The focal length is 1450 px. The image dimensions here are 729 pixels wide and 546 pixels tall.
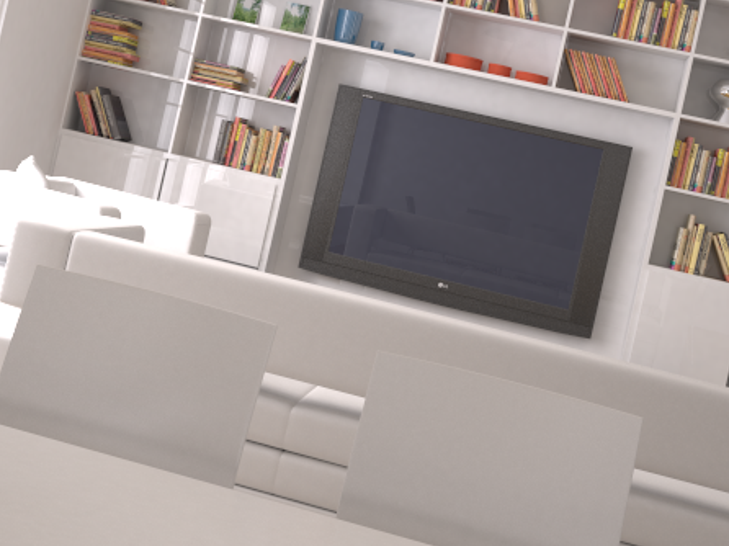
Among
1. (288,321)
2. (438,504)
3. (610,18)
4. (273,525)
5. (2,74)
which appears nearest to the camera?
(273,525)

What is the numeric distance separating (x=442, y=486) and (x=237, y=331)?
0.46 m

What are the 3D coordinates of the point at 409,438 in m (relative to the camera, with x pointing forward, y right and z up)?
(2.61, 0.08, -0.29)

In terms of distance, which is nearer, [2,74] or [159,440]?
[159,440]

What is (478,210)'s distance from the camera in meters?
8.11

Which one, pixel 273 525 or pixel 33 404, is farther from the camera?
pixel 33 404

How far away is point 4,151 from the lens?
7463mm

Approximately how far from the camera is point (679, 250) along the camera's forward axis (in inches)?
308

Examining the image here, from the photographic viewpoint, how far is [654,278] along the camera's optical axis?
7.79 meters

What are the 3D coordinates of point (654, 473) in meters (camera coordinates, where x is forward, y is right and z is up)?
(4.08, 0.78, -0.53)

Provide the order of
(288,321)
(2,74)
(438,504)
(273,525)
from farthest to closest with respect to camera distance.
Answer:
(2,74) > (288,321) > (438,504) > (273,525)

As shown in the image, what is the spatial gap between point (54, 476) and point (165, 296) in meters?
0.69

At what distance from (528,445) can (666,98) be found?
573 centimetres

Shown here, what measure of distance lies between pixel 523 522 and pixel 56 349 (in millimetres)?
893

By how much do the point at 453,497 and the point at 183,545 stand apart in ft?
2.55

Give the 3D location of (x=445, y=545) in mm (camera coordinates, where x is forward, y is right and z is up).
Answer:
(2582, 137, -463)

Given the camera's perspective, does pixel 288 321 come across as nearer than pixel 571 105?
Yes

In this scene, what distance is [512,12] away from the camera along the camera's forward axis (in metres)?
7.88

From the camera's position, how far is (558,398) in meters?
2.63

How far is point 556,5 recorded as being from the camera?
8.07 metres

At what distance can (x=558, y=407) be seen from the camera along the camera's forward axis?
2.62 m

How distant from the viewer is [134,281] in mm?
4232

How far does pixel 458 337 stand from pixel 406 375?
149 cm
